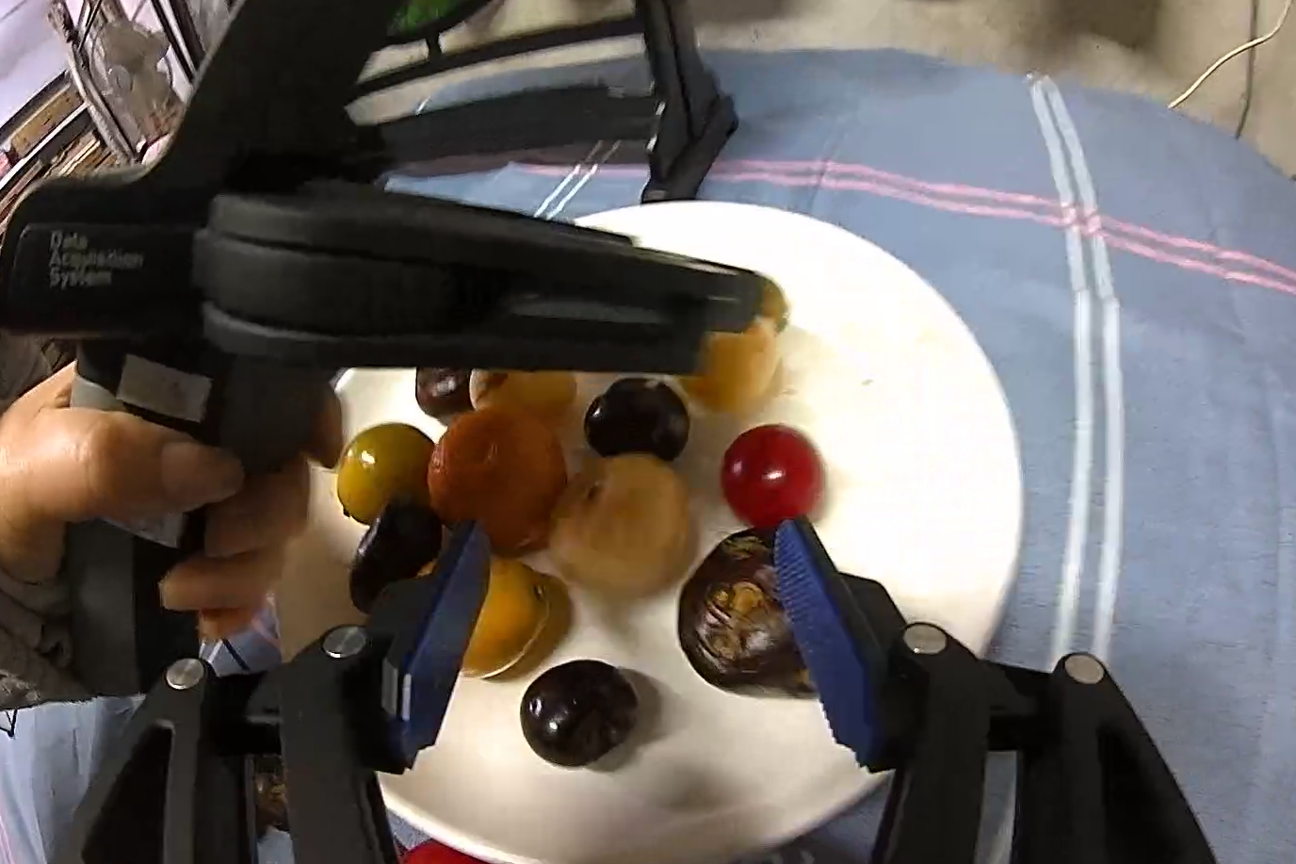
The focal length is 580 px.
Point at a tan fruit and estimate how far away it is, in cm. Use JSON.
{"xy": [624, 536], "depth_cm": 15.2}
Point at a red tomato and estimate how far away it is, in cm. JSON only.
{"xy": [771, 468], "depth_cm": 15.9}
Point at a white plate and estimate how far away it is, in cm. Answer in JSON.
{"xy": [886, 379], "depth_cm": 19.2}
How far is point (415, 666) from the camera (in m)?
0.072
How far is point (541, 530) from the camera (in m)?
0.173
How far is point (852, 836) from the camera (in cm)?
10.7
